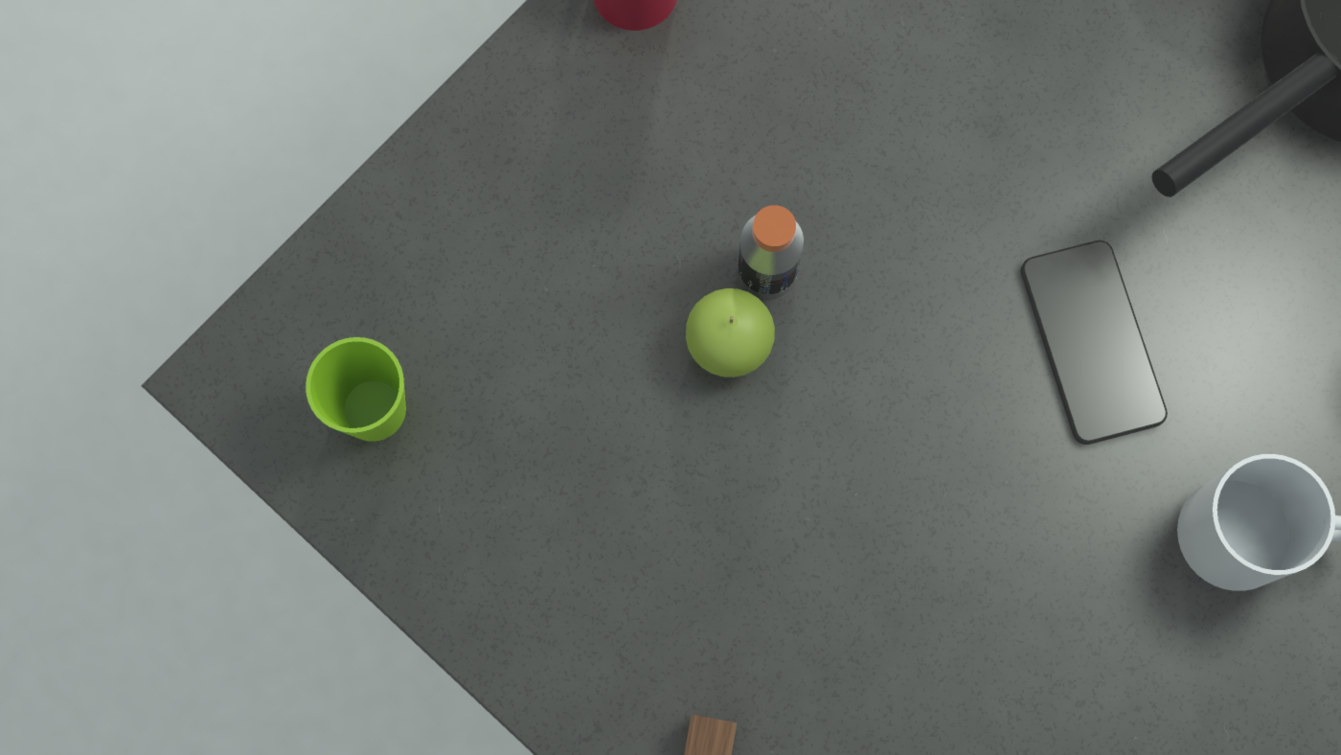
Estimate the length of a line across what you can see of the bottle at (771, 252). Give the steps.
Actual span ~ 4.3 cm
Endpoints: (740, 246), (800, 258)
Span in pixels = sqrt((800 - 740)**2 + (258 - 246)**2) = 61 px
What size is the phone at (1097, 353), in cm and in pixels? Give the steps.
Actual span ~ 14.6 cm
Endpoints: (1064, 249), (1123, 434)
Span in pixels = sqrt((1123 - 1064)**2 + (434 - 249)**2) = 194 px
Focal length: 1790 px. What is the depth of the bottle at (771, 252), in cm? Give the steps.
Depth = focal length * actual span / span in pixels = 1790 * 4.3 / 61 = 126.2 cm
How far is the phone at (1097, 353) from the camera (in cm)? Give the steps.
Depth = focal length * actual span / span in pixels = 1790 * 14.6 / 194 = 134.7 cm
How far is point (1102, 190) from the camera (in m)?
1.357
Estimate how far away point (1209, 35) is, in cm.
138.6
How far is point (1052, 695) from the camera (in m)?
1.267
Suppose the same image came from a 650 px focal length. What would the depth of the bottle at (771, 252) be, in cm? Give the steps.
Depth = focal length * actual span / span in pixels = 650 * 4.3 / 61 = 45.8 cm
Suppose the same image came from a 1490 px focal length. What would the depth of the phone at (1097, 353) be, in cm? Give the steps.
Depth = focal length * actual span / span in pixels = 1490 * 14.6 / 194 = 112.1 cm
